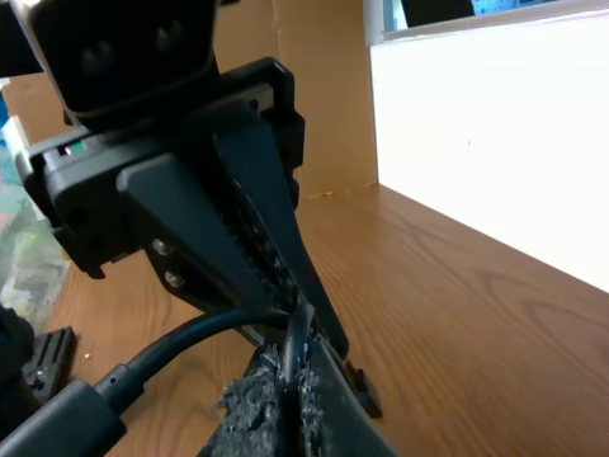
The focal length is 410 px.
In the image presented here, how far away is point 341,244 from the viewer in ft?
2.70

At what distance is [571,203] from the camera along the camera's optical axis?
0.60 m

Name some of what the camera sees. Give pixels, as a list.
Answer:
- black cable [292, 333]

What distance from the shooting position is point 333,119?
3.403 ft

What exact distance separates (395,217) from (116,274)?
1.979 feet

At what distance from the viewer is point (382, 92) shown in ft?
3.33

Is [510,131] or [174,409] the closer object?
[174,409]

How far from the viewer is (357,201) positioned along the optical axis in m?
1.04

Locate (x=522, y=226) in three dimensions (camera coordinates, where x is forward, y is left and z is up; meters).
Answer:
(0.703, -0.359, 0.003)

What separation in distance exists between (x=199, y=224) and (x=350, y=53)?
0.98 meters

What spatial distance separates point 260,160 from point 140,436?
1.436 feet

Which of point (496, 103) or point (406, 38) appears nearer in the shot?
point (496, 103)

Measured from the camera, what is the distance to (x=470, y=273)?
669mm

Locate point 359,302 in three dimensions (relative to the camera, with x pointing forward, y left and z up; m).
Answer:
(0.635, -0.083, -0.113)

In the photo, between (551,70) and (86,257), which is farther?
(551,70)

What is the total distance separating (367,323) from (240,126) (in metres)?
0.49

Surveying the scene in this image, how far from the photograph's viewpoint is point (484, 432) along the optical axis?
0.41m

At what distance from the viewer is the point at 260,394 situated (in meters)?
0.07
